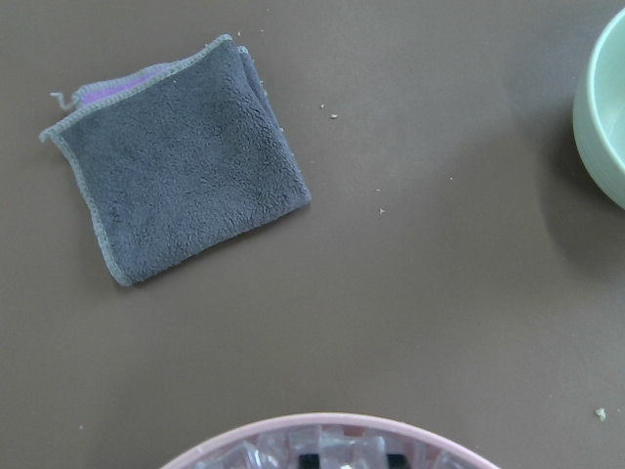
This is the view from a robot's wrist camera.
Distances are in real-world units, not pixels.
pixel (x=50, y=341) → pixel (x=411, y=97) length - 10.4 inches.
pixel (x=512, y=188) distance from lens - 10.6 inches.
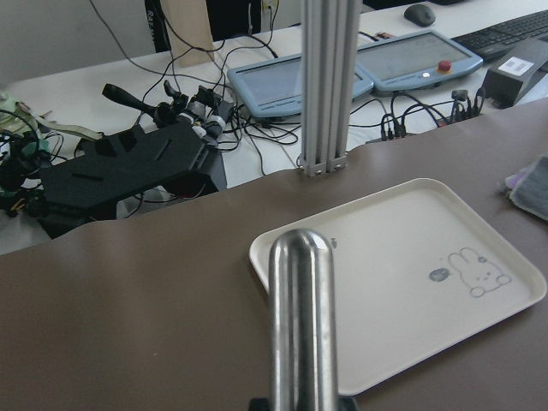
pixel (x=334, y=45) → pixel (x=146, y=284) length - 14.7 inches.
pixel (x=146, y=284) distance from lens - 19.7 inches.
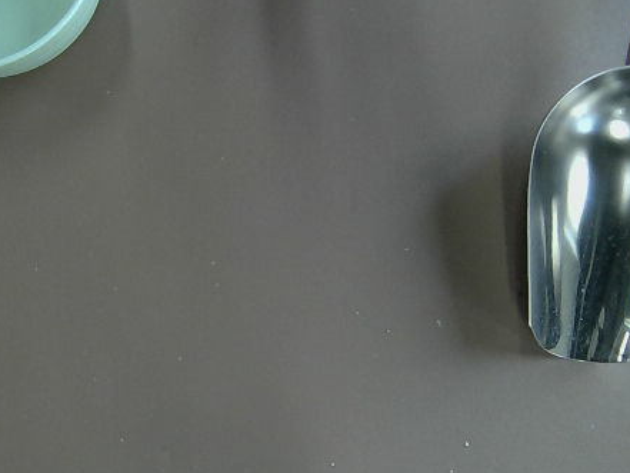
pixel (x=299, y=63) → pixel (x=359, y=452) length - 8.5 inches.
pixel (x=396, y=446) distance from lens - 13.8 inches.
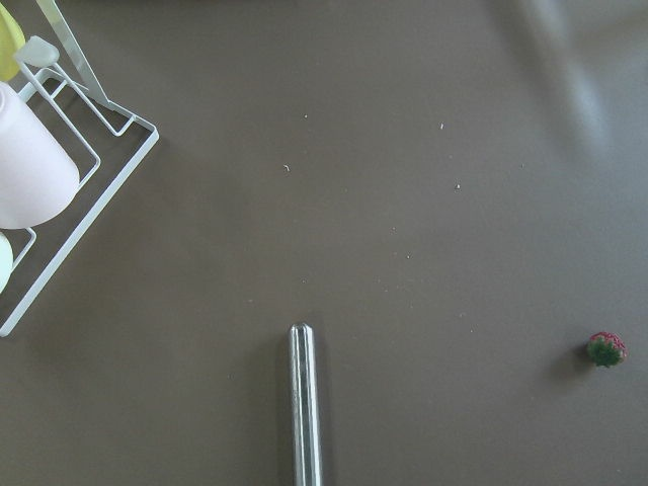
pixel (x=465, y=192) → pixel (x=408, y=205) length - 2.5 inches.
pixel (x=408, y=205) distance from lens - 18.7 inches.
